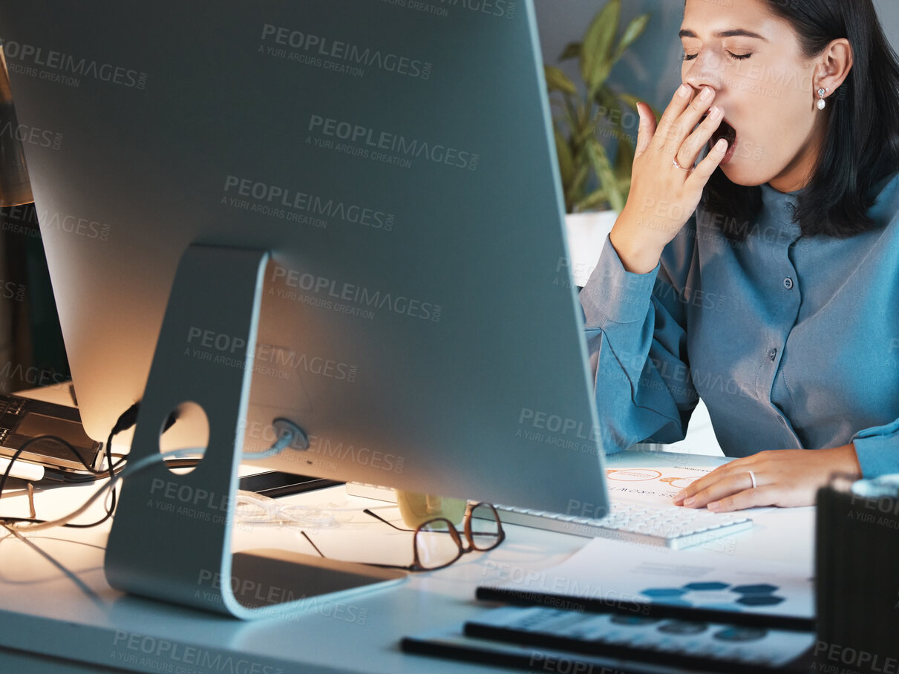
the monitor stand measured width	0.20 m
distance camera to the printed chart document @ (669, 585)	1.18 m
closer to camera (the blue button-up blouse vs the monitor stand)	The monitor stand
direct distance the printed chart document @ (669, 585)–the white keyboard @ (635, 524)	0.15 m
